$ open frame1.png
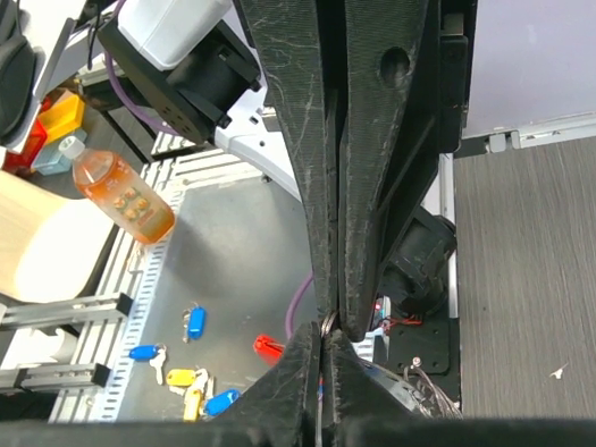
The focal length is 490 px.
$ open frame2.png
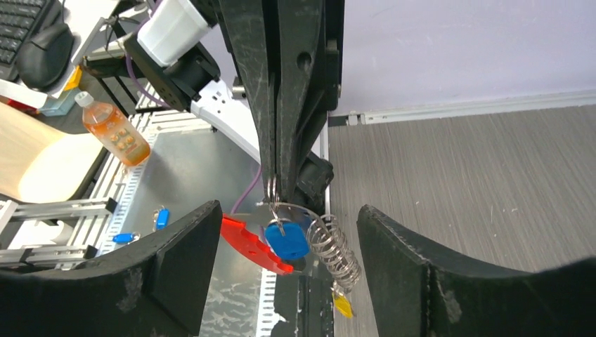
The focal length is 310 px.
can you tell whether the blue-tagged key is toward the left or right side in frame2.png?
left

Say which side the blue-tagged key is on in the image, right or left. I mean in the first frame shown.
left

